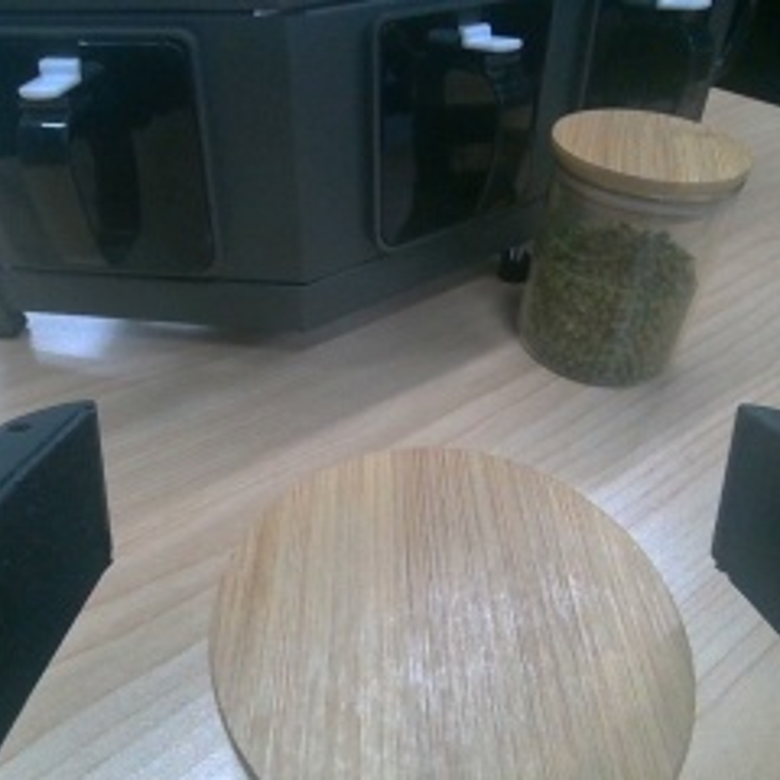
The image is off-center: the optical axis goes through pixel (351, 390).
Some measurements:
### Report the vector from the camera to the jar as three numbers in cm, with axes x right, y up, z forward.
(9.5, 6.6, 22.2)

### Estimate the offset from the camera to the round bamboo lid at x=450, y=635 in cm, expressed along x right, y up, z forward.
(1.4, -3.4, 9.9)

